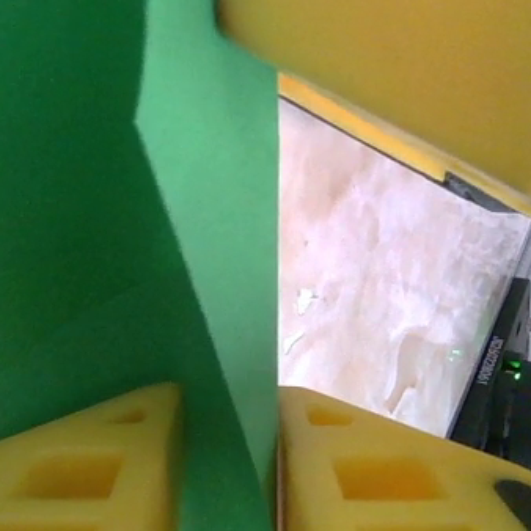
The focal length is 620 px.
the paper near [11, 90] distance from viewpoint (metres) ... 0.066
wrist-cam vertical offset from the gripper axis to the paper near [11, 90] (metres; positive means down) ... -0.053
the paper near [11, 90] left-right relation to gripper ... left
